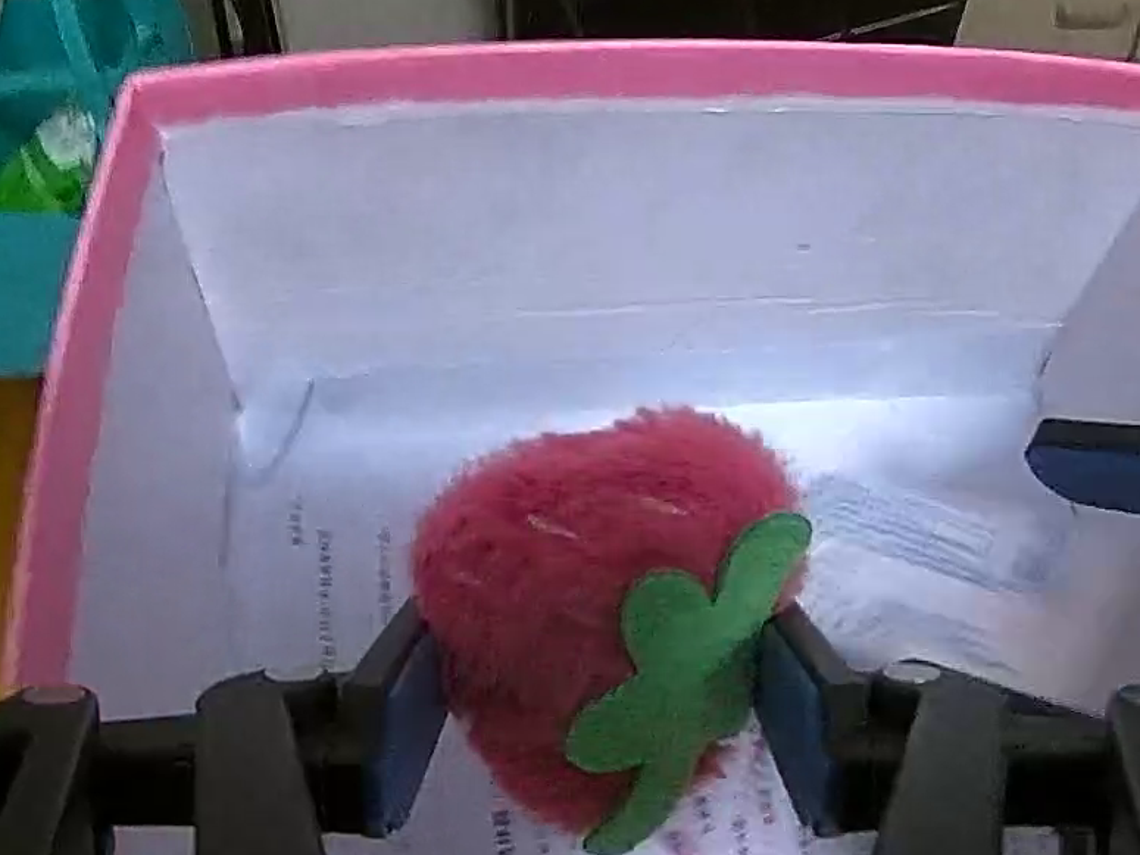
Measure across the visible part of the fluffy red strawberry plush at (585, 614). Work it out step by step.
Actual size ≈ 5.9 cm
Edges: (478, 754), (731, 424)
Apparent size = √((731 − 478)² + (754 − 424)²) = 416 px
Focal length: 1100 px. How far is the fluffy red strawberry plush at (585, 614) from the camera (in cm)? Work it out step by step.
Depth = focal length × actual size ÷ apparent size = 1100 × 5.9 ÷ 416 = 15.6 cm
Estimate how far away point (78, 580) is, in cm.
13.3
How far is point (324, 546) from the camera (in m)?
0.239
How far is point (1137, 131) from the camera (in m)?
0.197
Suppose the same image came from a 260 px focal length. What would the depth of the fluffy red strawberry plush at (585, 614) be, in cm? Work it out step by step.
Depth = focal length × actual size ÷ apparent size = 260 × 5.9 ÷ 416 = 3.7 cm
